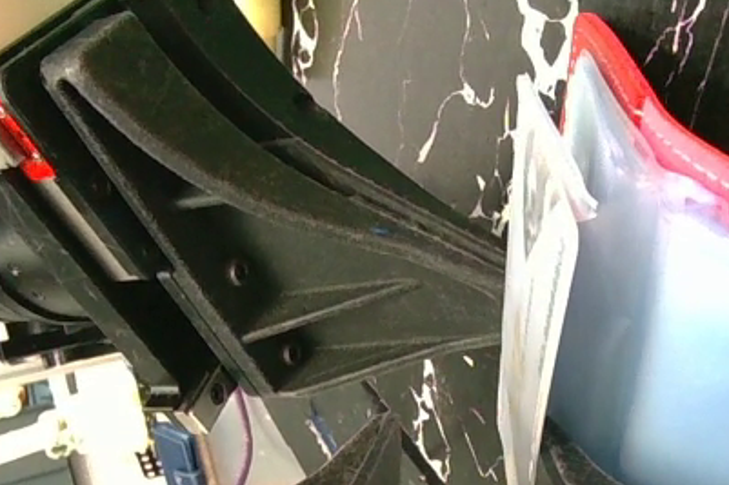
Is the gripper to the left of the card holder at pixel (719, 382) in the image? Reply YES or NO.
YES

